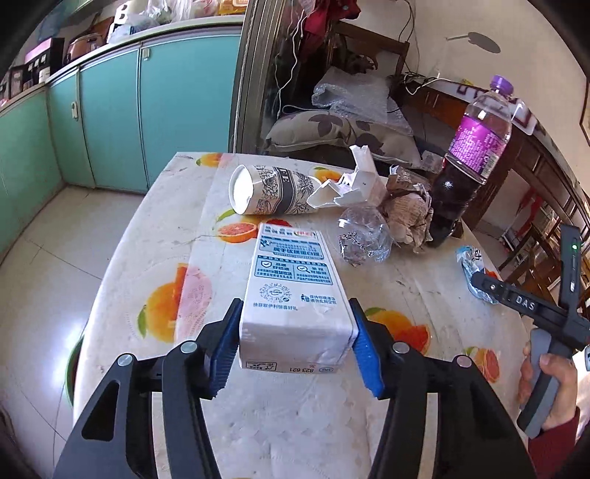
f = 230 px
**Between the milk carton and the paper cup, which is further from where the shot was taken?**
paper cup

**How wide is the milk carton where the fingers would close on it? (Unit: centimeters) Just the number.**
4.9

